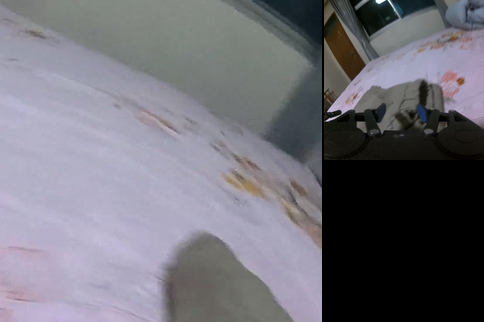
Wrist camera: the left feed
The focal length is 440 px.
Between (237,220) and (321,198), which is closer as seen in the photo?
(237,220)

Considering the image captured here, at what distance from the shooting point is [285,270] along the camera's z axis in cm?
57.0

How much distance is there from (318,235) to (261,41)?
48.75 inches

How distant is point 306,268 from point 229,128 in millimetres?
748

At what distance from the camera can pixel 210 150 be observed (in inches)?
35.70

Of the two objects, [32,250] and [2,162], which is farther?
[2,162]

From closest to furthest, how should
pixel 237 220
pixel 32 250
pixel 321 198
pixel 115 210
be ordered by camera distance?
pixel 32 250
pixel 115 210
pixel 237 220
pixel 321 198

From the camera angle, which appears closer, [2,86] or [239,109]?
[2,86]

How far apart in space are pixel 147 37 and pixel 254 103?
560 mm

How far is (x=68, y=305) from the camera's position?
0.276m

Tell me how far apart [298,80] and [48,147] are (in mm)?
1700

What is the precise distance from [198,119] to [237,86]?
2.741ft

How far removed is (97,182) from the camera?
0.477 m

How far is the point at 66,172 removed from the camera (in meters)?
0.460

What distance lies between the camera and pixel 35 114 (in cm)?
55.8

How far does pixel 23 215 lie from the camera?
344 mm

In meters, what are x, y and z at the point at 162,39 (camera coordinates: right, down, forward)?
(0.020, -0.505, 1.785)

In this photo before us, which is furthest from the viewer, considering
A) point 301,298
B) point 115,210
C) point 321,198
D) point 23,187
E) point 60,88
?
point 321,198

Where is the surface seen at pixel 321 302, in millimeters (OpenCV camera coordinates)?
(226, 180, 550)

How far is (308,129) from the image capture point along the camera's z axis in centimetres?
191.4

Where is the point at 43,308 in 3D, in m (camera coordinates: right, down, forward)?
(-0.074, 0.093, 0.261)

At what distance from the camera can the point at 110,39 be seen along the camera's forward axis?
1.743 metres

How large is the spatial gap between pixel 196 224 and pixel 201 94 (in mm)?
1421
